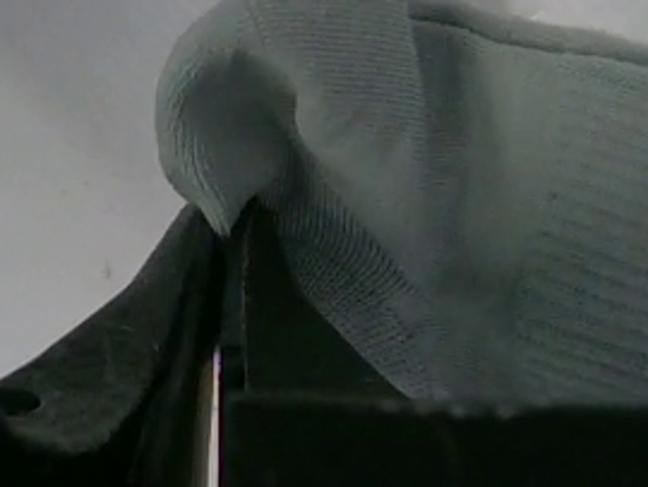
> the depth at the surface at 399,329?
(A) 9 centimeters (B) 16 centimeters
(B) 16 centimeters
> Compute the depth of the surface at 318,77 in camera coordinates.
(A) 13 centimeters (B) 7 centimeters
(A) 13 centimeters
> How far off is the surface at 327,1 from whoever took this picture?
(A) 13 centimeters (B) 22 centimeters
(A) 13 centimeters
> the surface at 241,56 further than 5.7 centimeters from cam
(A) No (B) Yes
(B) Yes
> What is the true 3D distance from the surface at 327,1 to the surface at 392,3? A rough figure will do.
1 centimeter
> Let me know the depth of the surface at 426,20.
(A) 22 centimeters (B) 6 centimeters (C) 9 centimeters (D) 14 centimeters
(D) 14 centimeters
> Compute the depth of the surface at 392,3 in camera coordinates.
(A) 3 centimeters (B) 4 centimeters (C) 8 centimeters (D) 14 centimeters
(D) 14 centimeters
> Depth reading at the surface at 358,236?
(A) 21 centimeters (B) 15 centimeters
(B) 15 centimeters
